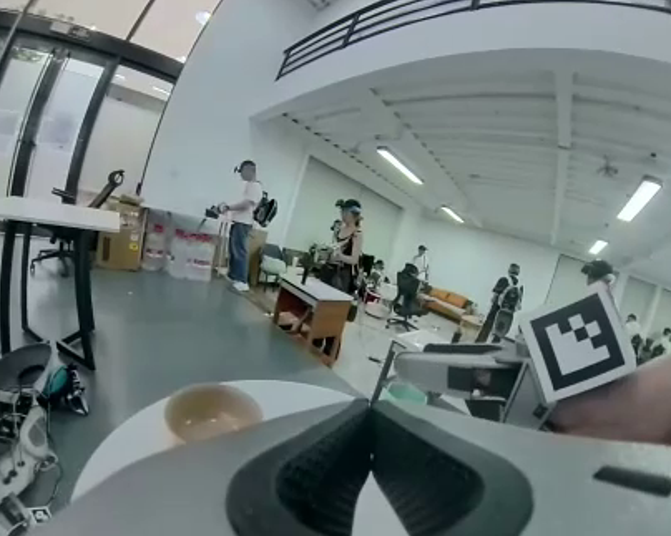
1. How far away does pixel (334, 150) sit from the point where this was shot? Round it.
470 centimeters
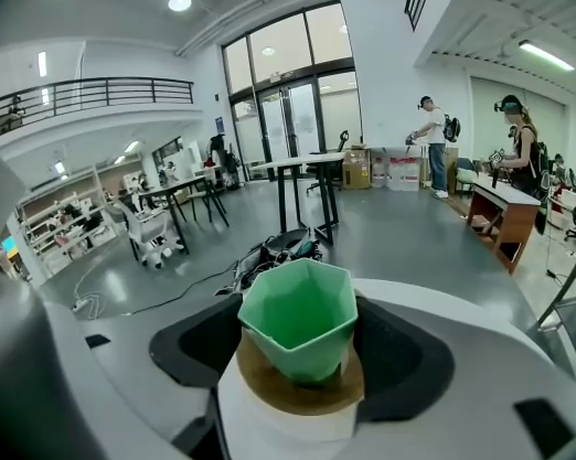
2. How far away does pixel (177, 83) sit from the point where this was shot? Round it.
325 centimeters
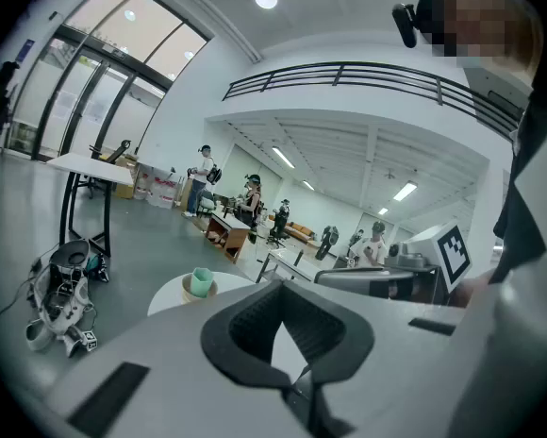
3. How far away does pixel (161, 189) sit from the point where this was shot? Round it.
254 centimeters
